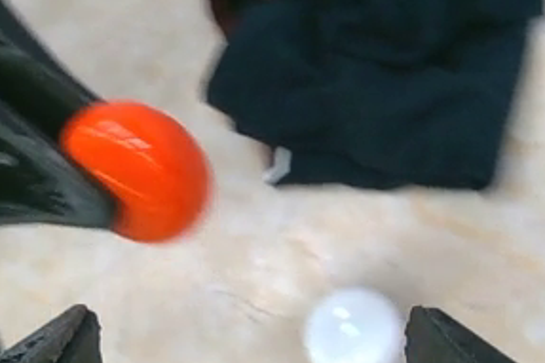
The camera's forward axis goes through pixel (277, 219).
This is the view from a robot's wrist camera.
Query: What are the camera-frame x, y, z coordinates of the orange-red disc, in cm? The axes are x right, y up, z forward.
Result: (-4.4, 2.2, 21.9)
